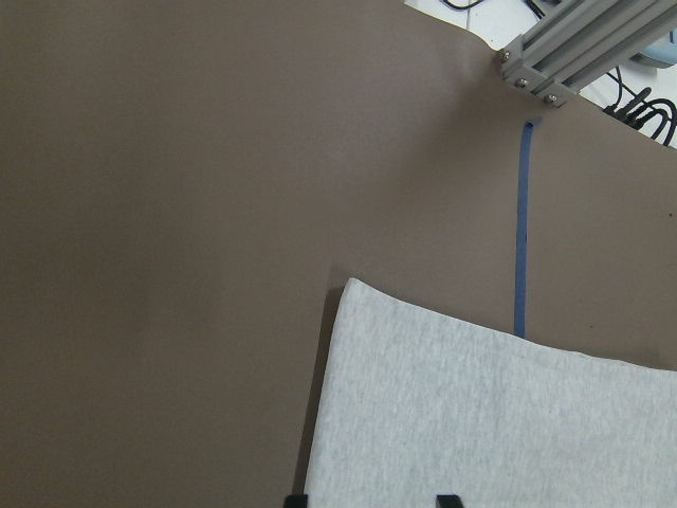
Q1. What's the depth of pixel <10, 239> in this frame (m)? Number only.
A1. 0.234

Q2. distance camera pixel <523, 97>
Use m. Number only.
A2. 0.415

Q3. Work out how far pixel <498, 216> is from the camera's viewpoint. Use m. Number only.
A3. 0.371

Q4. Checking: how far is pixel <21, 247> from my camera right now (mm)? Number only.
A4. 235

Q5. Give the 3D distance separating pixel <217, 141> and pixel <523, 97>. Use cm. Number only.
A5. 26.7

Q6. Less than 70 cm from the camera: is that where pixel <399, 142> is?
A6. yes

